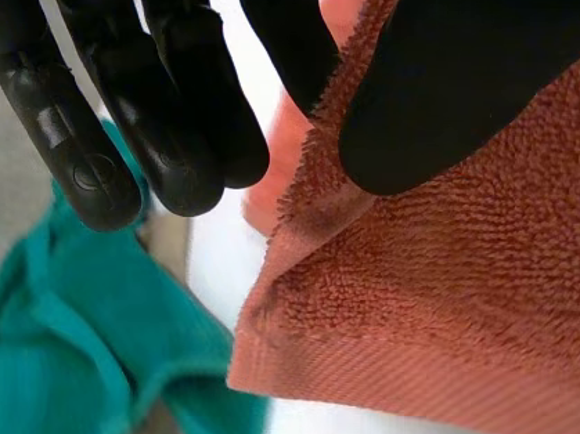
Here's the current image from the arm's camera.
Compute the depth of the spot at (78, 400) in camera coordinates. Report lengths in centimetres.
29.1 centimetres
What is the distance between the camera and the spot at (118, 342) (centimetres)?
29.9 centimetres
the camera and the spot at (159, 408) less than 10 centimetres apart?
No
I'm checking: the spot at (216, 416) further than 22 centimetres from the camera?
Yes
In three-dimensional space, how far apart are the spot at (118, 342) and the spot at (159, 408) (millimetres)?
57 millimetres
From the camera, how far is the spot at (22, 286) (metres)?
0.379 metres
